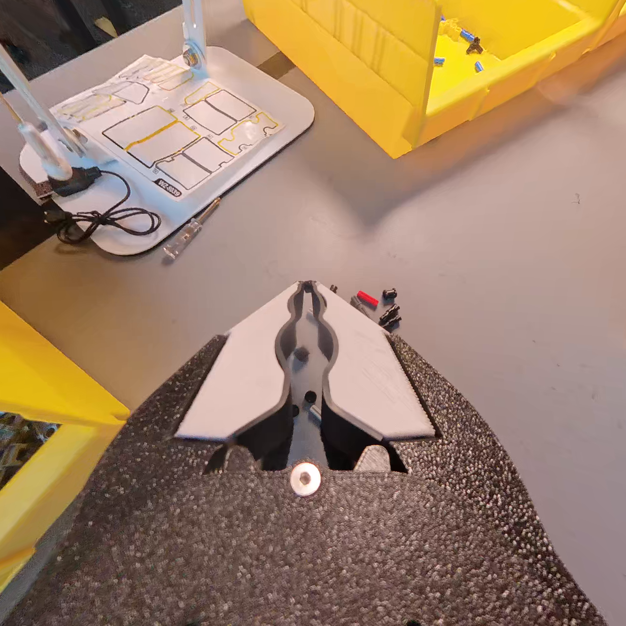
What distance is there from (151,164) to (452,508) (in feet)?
0.862

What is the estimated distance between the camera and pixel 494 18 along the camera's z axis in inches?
10.52

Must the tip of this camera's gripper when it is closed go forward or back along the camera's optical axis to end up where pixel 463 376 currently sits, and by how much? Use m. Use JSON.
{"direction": "forward", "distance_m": 0.019}

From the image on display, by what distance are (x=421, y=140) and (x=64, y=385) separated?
0.270 meters

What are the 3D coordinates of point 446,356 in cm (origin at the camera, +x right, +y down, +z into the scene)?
(9.0, 2.9, 17.6)

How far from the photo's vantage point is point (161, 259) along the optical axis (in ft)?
0.649

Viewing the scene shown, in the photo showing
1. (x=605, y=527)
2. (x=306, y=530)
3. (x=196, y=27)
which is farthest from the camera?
(x=196, y=27)

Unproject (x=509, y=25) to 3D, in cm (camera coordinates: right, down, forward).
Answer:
(19.5, -28.6, 26.2)

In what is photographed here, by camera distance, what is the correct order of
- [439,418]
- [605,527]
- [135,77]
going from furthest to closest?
1. [135,77]
2. [605,527]
3. [439,418]

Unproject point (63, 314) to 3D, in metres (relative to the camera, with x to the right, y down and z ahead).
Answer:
(-0.173, 0.001, 0.182)

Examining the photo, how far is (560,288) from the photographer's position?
0.194 m

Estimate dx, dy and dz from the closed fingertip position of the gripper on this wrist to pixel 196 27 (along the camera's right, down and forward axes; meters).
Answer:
(-0.099, -0.228, 0.071)

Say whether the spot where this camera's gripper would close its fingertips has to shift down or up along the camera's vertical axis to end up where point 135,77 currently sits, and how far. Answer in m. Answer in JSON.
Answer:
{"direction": "up", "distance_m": 0.212}

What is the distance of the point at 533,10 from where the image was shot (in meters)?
0.243

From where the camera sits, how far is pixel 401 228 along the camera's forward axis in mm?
211

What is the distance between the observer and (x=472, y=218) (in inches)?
8.44

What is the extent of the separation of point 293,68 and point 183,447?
358 millimetres

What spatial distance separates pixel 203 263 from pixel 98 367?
96 millimetres

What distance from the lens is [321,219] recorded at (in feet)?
0.698

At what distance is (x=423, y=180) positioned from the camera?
0.227 meters

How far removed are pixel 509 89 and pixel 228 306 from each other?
28.1cm

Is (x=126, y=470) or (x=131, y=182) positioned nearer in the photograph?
(x=126, y=470)

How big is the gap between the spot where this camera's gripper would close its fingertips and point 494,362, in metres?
0.132

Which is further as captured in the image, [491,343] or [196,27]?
[196,27]

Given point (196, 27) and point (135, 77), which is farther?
point (135, 77)

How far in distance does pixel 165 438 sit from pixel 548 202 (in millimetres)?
307

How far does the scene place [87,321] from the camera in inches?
7.11
